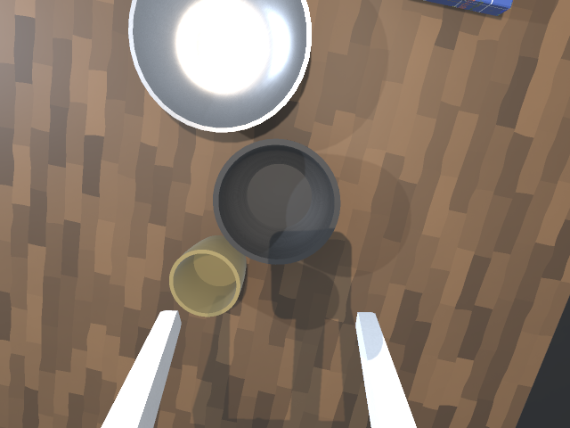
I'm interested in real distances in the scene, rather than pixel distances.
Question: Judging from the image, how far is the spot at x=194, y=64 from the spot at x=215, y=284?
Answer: 17.5cm

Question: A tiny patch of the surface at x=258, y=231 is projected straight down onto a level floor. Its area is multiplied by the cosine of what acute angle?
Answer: 46°

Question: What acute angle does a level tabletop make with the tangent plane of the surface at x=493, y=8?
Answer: 88°

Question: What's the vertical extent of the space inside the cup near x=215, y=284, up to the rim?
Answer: 4.2cm

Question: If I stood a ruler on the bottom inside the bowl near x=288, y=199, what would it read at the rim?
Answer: 3.0cm

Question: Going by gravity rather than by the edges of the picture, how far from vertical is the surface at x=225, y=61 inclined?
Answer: 90°

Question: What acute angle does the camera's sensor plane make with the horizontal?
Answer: 14°

